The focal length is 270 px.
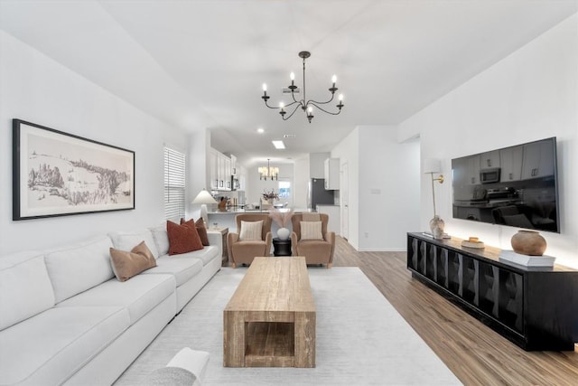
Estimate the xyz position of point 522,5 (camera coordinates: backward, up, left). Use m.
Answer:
(-2.17, 1.49, -1.86)

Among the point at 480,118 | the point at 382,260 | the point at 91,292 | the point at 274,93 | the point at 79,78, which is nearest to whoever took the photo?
the point at 91,292

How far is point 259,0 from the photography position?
2.07 meters

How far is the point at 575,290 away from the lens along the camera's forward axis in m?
2.18

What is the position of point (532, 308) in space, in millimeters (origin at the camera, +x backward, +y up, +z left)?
(-2197, -933, -1964)

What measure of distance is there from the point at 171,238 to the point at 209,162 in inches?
109

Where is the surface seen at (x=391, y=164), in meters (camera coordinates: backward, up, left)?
(-5.93, 0.63, -2.23)

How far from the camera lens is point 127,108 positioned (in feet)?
12.0

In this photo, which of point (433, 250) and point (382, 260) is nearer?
point (433, 250)

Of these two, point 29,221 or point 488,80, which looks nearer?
point 29,221

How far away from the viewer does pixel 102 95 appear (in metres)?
3.14

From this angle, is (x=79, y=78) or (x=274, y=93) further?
(x=274, y=93)

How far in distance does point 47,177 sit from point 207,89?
6.97 ft

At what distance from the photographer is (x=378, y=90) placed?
3.93 metres

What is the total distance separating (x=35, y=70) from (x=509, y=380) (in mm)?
4398

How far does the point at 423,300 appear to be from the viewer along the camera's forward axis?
10.8ft

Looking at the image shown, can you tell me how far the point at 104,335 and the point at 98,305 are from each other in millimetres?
382

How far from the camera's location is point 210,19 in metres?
2.28

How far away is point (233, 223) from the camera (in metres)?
5.78

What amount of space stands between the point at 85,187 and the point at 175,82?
1659 millimetres

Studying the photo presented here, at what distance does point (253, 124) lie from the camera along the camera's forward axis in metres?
5.69

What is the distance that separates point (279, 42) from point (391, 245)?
15.7ft

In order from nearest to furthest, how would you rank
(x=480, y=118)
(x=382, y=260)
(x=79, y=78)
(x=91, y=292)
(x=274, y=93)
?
1. (x=91, y=292)
2. (x=79, y=78)
3. (x=480, y=118)
4. (x=274, y=93)
5. (x=382, y=260)
